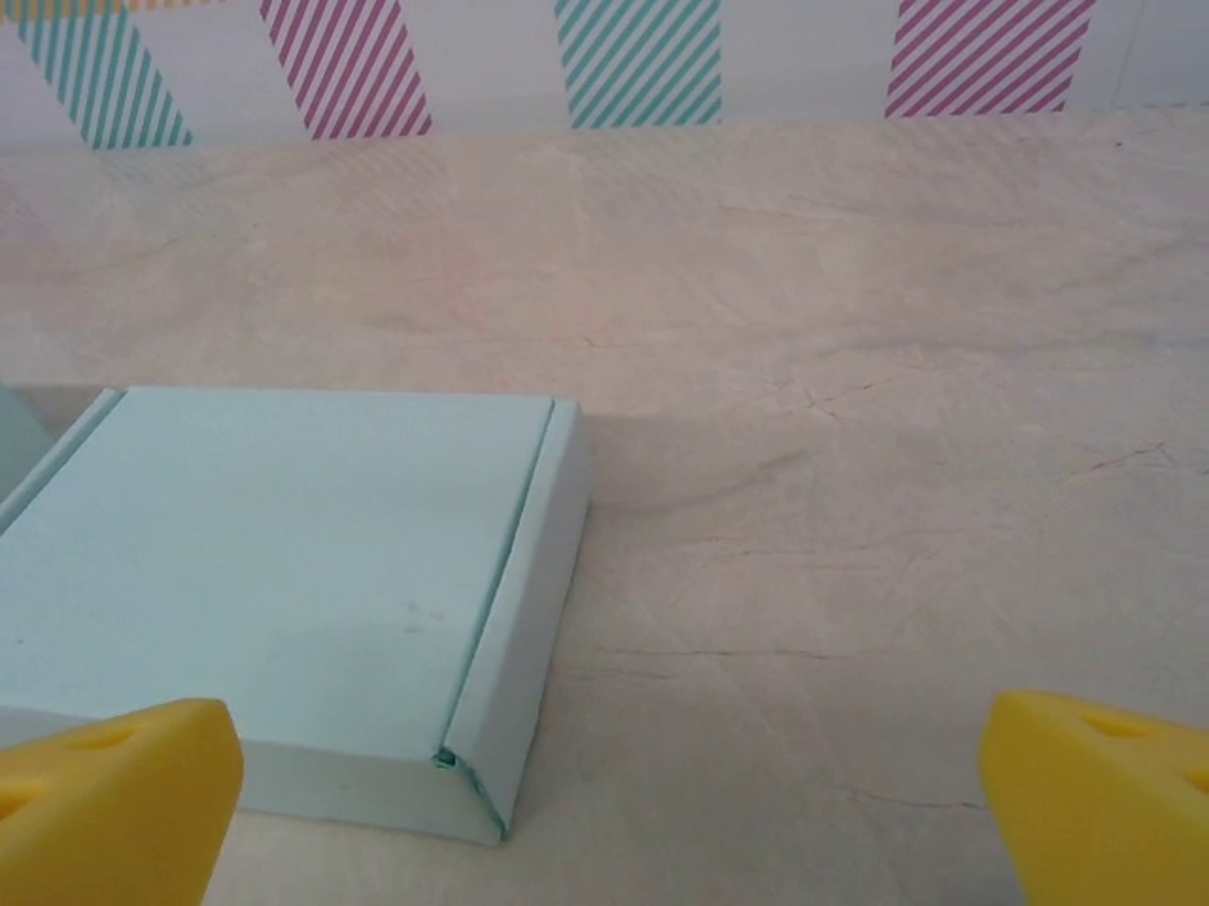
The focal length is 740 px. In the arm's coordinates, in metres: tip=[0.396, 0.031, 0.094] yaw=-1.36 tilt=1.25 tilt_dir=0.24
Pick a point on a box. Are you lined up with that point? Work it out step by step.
Box: pixel (337, 565)
Going straight down, the gripper lands: below the picture
Error right in the picture ~ -0.067 m
Error up in the picture ~ 0.063 m
Picture right, in the arm's axes = (cos(yaw), sin(yaw)) = (cos(-1.36), sin(-1.36)) = (0.209, -0.978)
Picture up, in the arm's axes = (-sin(yaw), cos(yaw)) = (0.978, 0.209)
Move = error right * picture right + error up * picture up = -0.067 * (0.209, -0.978) + 0.063 * (0.978, 0.209) = (0.048, 0.079) m
Goal = tip + move = (0.396, 0.031) + (0.048, 0.079) = (0.444, 0.110) m
Length of the move = sqrt(0.048**2 + 0.079**2) = 0.092 m
Lined up (within 0.02 m)? 0.092 >= 0.02, so no
